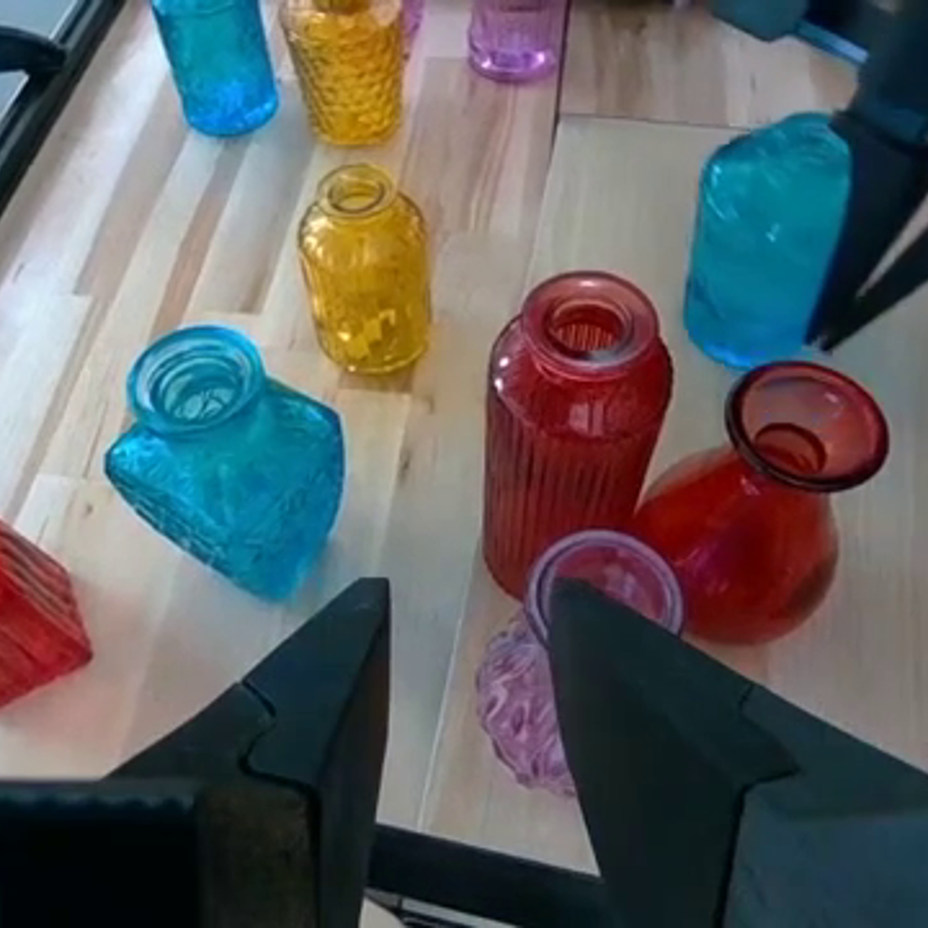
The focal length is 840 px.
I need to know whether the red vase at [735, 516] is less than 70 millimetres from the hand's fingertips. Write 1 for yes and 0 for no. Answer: 0
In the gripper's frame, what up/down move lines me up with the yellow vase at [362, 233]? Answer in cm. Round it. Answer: Move 3 centimetres up.
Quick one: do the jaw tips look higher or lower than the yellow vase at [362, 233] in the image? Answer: In the image, the jaw tips appear lower than the yellow vase at [362, 233].
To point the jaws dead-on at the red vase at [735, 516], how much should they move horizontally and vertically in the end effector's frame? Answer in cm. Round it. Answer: The gripper should go 9 centimetres right and 4 centimetres down.
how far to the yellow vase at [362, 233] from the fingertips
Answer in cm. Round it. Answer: 28 centimetres away.
